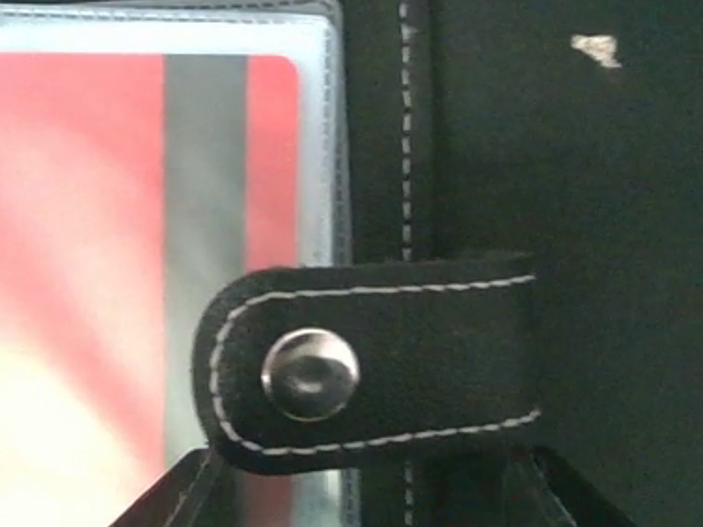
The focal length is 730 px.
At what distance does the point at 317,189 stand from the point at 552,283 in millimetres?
35

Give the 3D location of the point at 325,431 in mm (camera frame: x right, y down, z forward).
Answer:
(-2, 15, 66)

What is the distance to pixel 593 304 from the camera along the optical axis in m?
0.099

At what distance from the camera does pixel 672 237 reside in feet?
0.321

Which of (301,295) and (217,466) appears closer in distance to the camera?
(301,295)

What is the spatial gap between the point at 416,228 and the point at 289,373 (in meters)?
0.040

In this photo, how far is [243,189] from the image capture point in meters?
0.093

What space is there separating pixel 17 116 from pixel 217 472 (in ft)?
0.171

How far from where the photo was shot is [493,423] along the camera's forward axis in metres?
0.069

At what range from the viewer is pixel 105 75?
3.64 inches

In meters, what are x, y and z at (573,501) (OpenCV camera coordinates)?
(0.023, 0.025, 0.076)

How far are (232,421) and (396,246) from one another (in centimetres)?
4.2

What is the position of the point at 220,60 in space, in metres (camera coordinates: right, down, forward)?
(-0.017, -0.026, 0.092)

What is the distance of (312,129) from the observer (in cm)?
9.2

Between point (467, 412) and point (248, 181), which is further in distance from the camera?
point (248, 181)

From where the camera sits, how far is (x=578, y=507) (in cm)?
7.5

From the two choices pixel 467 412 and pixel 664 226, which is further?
pixel 664 226

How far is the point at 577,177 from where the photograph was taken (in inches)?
3.86

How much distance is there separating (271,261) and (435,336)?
0.032 meters

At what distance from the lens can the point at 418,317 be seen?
0.221ft
